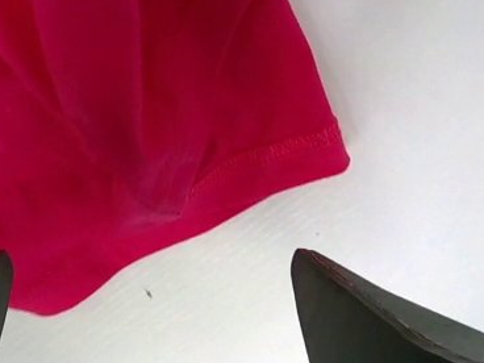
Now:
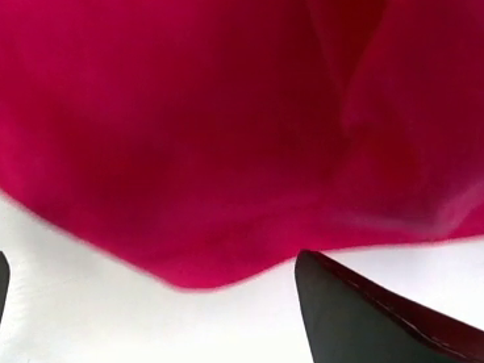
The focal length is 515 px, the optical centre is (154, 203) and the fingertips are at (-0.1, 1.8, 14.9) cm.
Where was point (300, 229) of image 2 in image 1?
[116, 242]
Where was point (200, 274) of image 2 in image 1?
[58, 297]
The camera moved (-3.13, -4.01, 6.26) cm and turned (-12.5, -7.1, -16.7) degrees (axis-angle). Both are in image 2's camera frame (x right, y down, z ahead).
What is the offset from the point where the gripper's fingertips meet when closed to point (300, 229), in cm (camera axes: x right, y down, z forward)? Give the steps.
Match in image 1: (116, 242)
Lens distortion: small
Corrected for the turn = (116, 242) rotated by (12.5, 7.1, 16.7) degrees = (186, 127)
Disparity in x = 186 - 300 = -114 px
Pixels from centre = 186 - 154 = 32 px
Depth = (focal length × move right - pixels from centre × move ahead) / disparity = (515 × (-3.13) - 32 × 6.26) / (-114) = (-1611.95 - 200.32) / (-114) = -1812.27 / (-114) = 15.9 cm
Right of the camera = (x - centre x) × depth / focal length = (300 - 154) × 15.9 / 515 = 4.5 cm
Down from the camera = (y - centre y) × depth / focal length = (229 - 203) × 15.9 / 515 = 0.8 cm
From the fingertips = (right, down, depth) - fingertips = (4.5, 0.8, 15.9) - (-0.1, 1.8, 14.9) = (4.6, -1.0, 1.0) cm
Would closing now pinch that exact spot? maybe
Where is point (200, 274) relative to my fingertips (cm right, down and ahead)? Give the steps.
Match in image 1: (58, 297)
Lens distortion: small
Corrected for the turn = (58, 297) rotated by (12.5, 7.1, 16.7) degrees = (117, 163)
Disparity in y = 163 - 274 = -111 px
Pixels from centre = 163 - 203 = -40 px
Depth = (focal length × move down - pixels from centre × move ahead) / disparity = (515 × (-4.01) - (-40) × 6.26) / (-111) = (-2065.15 - (-250.4)) / (-111) = -1814.75 / (-111) = 16.3 cm
Right of the camera = (x - centre x) × depth / focal length = (200 - 154) × 16.3 / 515 = 1.5 cm
Down from the camera = (y - centre y) × depth / focal length = (274 - 203) × 16.3 / 515 = 2.2 cm
From the fingertips = (right, down, depth) - fingertips = (1.5, 2.2, 16.3) - (-0.1, 1.8, 14.9) = (1.6, 0.4, 1.4) cm
Would closing now pinch that exact spot? maybe
